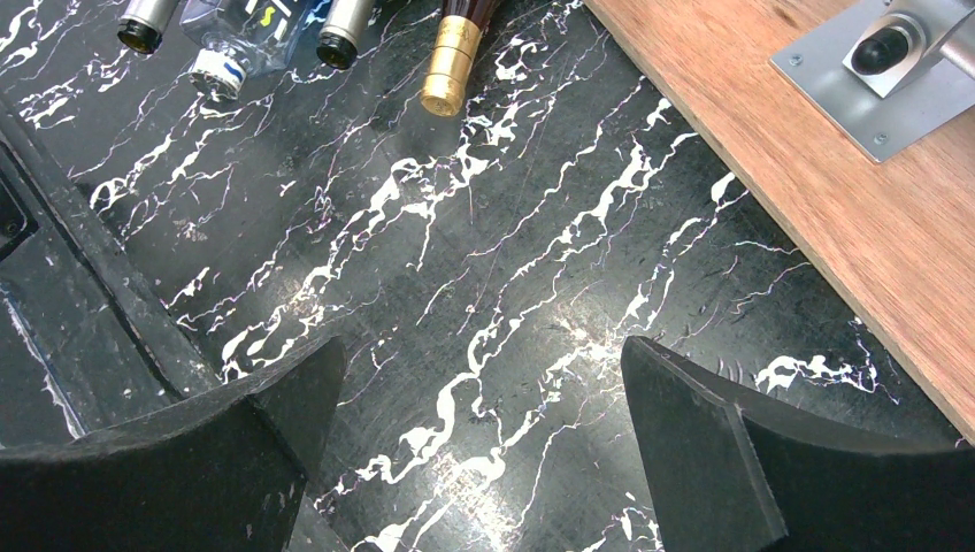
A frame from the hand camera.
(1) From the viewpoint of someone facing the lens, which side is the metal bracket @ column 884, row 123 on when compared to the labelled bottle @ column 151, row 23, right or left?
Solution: left
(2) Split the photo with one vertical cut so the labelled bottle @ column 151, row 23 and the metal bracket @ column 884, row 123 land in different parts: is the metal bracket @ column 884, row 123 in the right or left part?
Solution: right
